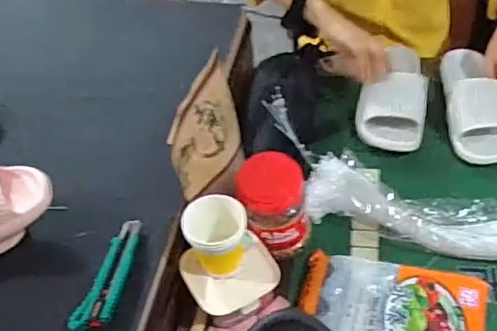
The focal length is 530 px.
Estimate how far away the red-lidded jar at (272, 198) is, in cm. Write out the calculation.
Edges: (259, 153), (293, 255)
Physical size across the view: about 15.0 cm
Size in pixels = sqrt((293 - 259)^2 + (255 - 153)^2) = 108 px
Depth = focal length * physical size / size in pixels = 530 * 15.0 / 108 = 73.6 cm
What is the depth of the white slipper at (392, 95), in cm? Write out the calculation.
Edges: (401, 45), (385, 150)
Physical size across the view: about 18.5 cm
Size in pixels = sqrt((401 - 385)^2 + (150 - 45)^2) = 106 px
Depth = focal length * physical size / size in pixels = 530 * 18.5 / 106 = 92.5 cm
